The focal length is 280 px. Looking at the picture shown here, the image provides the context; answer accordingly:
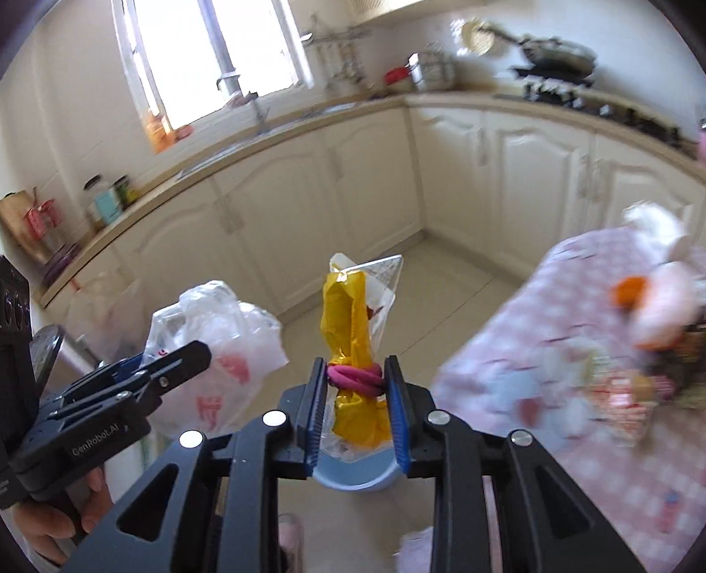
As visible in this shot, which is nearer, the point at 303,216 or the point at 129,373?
the point at 129,373

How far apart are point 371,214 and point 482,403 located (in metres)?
1.153

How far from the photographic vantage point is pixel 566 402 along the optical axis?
12.3cm

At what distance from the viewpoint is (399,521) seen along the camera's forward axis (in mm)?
559

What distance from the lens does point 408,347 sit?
39.98 inches

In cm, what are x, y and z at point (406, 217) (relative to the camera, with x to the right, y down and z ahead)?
(26.8, -35.0, 134.9)

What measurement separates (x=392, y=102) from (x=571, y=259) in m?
1.091

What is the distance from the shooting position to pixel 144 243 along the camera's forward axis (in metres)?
0.746

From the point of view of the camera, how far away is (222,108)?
3.760ft

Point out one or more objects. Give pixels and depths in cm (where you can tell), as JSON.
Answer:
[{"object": "cloth-covered worktop", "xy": [621, 467]}, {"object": "blue bin", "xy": [356, 479], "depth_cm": 65.0}]

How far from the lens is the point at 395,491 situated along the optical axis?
0.635 meters

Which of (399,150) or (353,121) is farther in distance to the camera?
(399,150)

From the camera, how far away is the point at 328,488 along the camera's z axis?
685 mm

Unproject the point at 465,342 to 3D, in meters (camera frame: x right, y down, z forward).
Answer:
(0.423, 0.207, 0.965)

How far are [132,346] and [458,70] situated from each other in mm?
2035

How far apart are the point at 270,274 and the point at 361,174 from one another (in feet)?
1.832

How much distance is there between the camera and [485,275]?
1.191m

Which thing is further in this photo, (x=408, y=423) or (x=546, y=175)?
(x=546, y=175)
